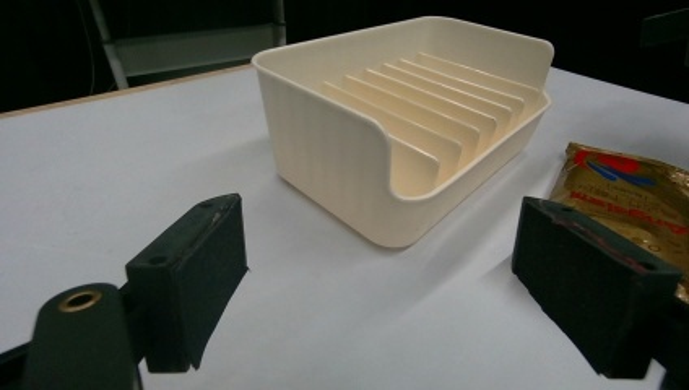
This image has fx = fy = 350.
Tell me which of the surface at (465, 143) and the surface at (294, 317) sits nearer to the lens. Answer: Of the surface at (465, 143) and the surface at (294, 317), the camera is closer to the surface at (294, 317).
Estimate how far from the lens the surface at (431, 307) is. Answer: Looking through the camera, the surface at (431, 307) is about 0.198 meters away.
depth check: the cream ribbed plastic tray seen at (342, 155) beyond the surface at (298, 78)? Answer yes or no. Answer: no
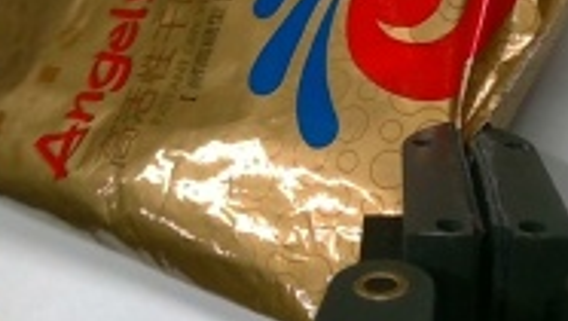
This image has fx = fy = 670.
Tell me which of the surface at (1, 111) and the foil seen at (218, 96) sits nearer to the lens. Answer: Of the surface at (1, 111) and the foil seen at (218, 96), the camera is closer to the foil seen at (218, 96).
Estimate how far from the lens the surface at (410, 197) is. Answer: Looking through the camera, the surface at (410, 197) is about 0.081 meters away.
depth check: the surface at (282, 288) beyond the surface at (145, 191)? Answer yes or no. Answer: no
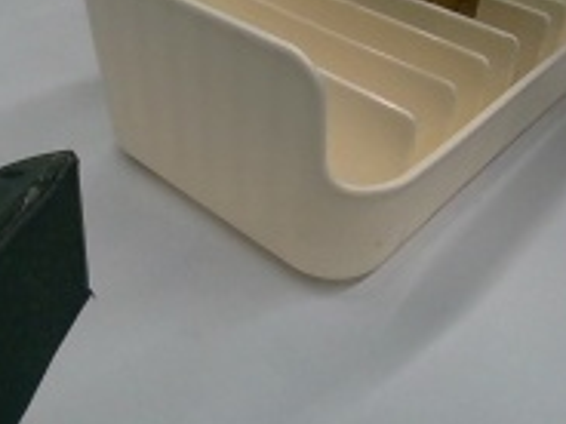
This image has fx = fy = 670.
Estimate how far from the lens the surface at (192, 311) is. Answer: Looking through the camera, the surface at (192, 311) is about 0.225 meters away.
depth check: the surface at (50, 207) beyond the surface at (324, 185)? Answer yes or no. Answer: no
